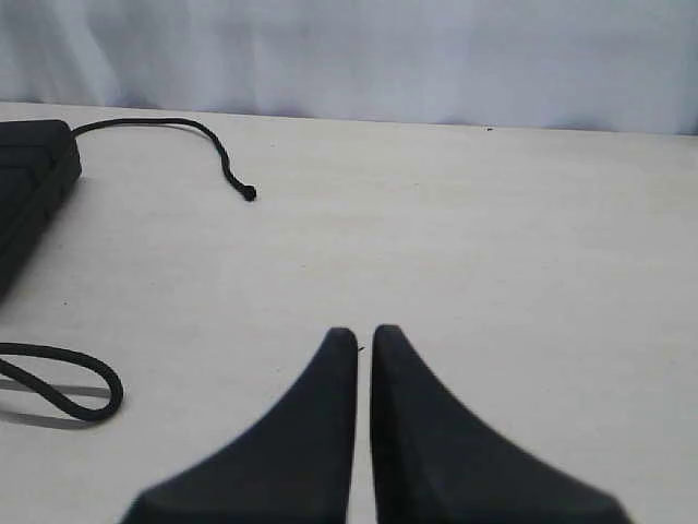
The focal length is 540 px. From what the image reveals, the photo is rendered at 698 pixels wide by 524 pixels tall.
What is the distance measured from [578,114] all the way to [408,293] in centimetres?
41.2

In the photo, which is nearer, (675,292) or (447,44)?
(675,292)

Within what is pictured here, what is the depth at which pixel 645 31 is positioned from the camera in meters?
0.618

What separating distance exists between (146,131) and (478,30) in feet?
1.350

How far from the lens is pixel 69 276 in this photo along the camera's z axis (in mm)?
427

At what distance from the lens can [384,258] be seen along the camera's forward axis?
461 millimetres

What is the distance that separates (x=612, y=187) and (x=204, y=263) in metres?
0.432

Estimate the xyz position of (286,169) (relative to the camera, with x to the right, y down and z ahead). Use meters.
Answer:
(-0.067, -0.078, 0.588)

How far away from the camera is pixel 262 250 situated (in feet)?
1.524

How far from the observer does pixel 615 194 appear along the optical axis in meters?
0.568

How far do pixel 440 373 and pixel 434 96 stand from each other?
1.401 ft

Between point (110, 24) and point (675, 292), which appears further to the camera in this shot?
point (110, 24)

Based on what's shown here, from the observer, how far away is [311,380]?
9.0cm

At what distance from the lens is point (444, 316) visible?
1.321 feet

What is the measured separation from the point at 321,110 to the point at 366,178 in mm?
173

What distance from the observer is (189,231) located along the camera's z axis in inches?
19.06

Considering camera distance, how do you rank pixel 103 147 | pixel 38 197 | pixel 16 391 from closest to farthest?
pixel 16 391
pixel 38 197
pixel 103 147

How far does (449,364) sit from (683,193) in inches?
14.88

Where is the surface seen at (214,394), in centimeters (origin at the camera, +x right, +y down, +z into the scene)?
(-8.3, 9.6, 33.8)

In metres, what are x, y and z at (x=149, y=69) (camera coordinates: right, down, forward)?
(-0.251, -0.218, 0.689)

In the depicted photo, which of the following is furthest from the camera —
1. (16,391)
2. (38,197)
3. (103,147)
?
(103,147)

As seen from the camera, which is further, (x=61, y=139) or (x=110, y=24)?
(x=110, y=24)

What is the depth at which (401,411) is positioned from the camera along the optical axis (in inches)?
3.15
